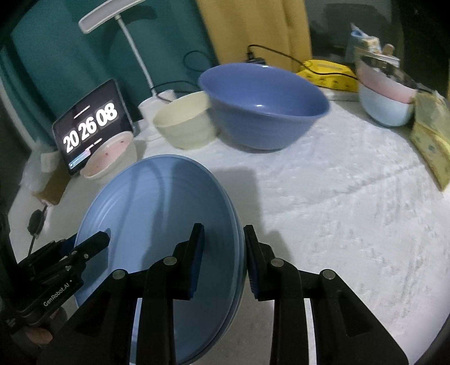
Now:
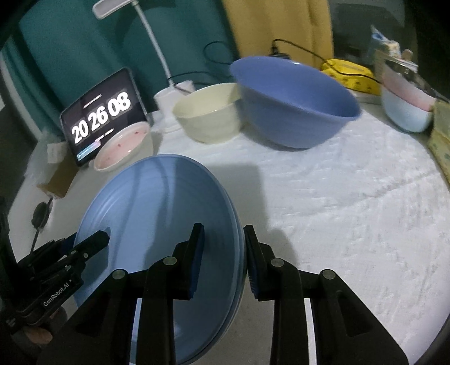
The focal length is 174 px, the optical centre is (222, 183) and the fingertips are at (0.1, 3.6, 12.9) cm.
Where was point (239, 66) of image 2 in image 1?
[208, 76]
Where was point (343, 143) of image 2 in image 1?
[315, 142]
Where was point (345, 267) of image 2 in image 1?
[313, 263]
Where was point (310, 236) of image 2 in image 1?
[276, 234]
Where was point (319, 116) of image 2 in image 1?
[287, 118]
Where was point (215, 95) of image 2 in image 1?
[192, 104]
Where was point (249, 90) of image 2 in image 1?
[216, 100]
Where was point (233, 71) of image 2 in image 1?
[201, 81]
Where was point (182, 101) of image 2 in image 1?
[162, 110]
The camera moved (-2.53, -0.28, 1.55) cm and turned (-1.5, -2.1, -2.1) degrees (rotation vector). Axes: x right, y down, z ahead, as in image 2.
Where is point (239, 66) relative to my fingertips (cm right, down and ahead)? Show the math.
In image 1: (208, 76)
Lens distortion: too large to triangulate
Depth ≈ 18.1 cm
Right of the camera ≈ 2.1 cm
Down from the camera ≈ -14.6 cm
Offset = (right, down, depth) - fingertips = (2.1, -14.6, 18.1) - (0.1, 3.6, 12.9) = (2.0, -18.2, 5.2) cm
Would closing now pinch that exact spot? no
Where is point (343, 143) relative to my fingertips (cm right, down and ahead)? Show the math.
In image 1: (315, 142)
Lens distortion: too large to triangulate
Depth ≈ 20.0 cm
Right of the camera ≈ 17.2 cm
Down from the camera ≈ -5.7 cm
Offset = (right, down, depth) - fingertips = (17.2, -5.7, 20.0) - (0.1, 3.6, 12.9) = (17.1, -9.3, 7.1) cm
Would closing now pinch that exact spot? no
